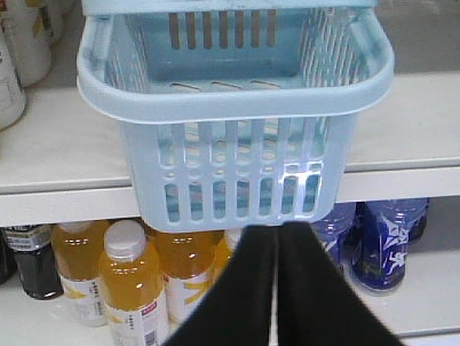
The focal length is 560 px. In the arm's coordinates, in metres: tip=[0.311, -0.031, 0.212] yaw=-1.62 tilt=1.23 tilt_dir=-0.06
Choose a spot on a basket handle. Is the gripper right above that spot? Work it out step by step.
Basket handle: at (101, 1)
Going straight down, the gripper lands: below the picture
Error right in the picture ≈ -0.090 m
Error up in the picture ≈ 0.201 m
Picture right, in the arm's axes = (cos(yaw), sin(yaw)) = (cos(-1.62), sin(-1.62)) = (-0.049, -0.999)
Picture up, in the arm's axes = (-sin(yaw), cos(yaw)) = (0.999, -0.049)
Move = error right × picture right + error up × picture up = -0.090 × (-0.049, -0.999) + 0.201 × (0.999, -0.049) = (0.205, 0.080) m
Target = tip + move = (0.311, -0.031) + (0.205, 0.080) = (0.516, 0.049) m
Length of the move = √(0.205² + 0.080²) = 0.220 m
Lined up (within 0.02 m)? 0.220 ≥ 0.02, so no
